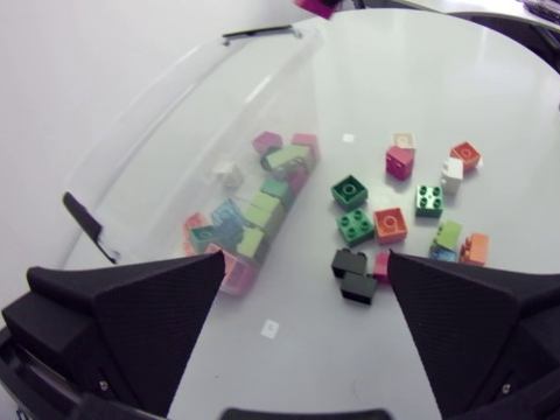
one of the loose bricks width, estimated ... 34 mm
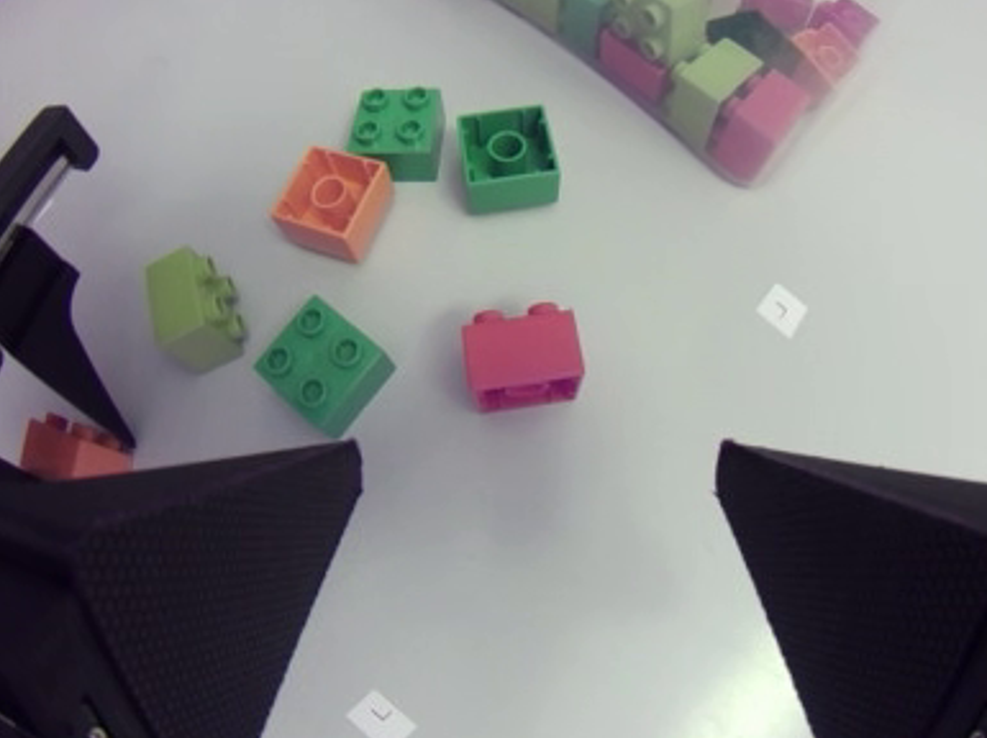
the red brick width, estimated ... 32 mm
